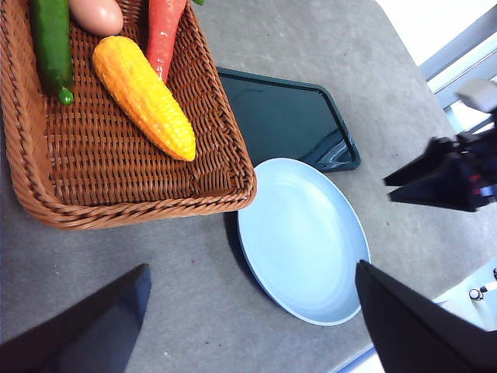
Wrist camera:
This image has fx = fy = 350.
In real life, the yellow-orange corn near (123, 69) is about 14 cm long.
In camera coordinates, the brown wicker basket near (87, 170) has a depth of 31 cm.
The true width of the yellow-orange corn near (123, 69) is 4 cm.
